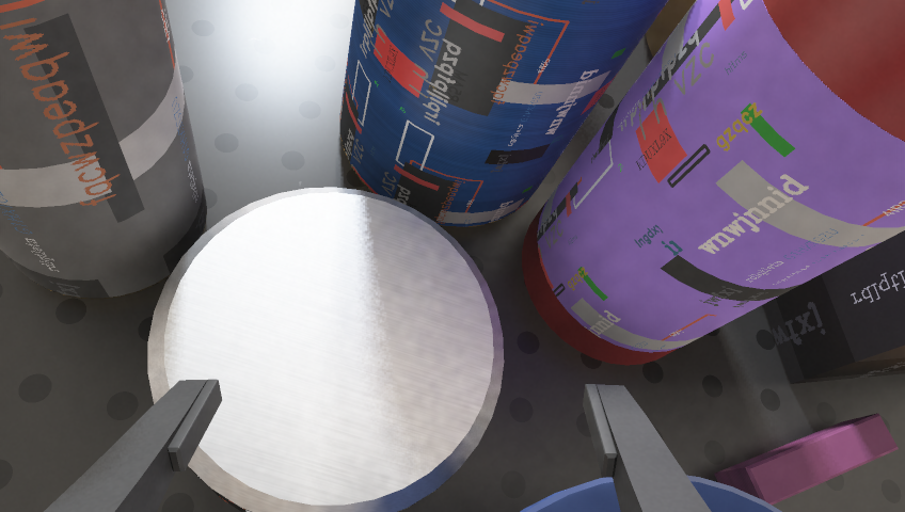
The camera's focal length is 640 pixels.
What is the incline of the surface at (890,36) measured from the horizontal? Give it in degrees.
90 degrees
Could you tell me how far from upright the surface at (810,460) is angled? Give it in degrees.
90 degrees
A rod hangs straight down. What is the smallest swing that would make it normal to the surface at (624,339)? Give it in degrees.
90 degrees
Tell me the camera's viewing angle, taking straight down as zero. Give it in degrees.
29 degrees
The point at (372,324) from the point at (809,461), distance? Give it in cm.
13.7 centimeters
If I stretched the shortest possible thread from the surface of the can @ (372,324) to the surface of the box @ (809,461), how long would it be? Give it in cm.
7.9 centimeters
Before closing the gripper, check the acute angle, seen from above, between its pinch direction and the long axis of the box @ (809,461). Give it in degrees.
20 degrees
